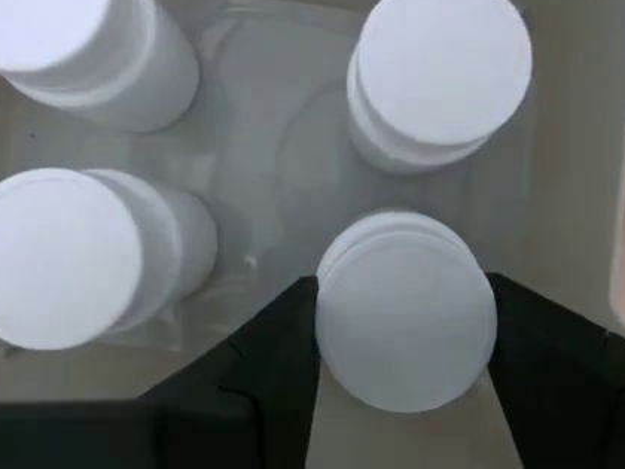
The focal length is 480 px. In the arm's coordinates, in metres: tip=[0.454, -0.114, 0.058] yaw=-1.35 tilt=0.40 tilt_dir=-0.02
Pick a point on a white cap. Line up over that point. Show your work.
White cap: pixel (46, 253)
Spot straight below the gripper: (395, 289)
Error right in the picture ~ -0.070 m
Error up in the picture ~ 0.009 m
Picture right, in the arm's axes = (cos(yaw), sin(yaw)) = (cos(-1.35), sin(-1.35)) = (0.219, -0.976)
Picture up, in the arm's axes = (-sin(yaw), cos(yaw)) = (0.976, 0.219)
Move = error right * picture right + error up * picture up = -0.070 * (0.219, -0.976) + 0.009 * (0.976, 0.219) = (-0.007, 0.070) m
Target = tip + move = (0.454, -0.114) + (-0.007, 0.070) = (0.447, -0.044) m
Length of the move = sqrt((-0.007)**2 + 0.070**2) = 0.070 m
Lined up already (within 0.02 m)? 0.070 >= 0.02, so no
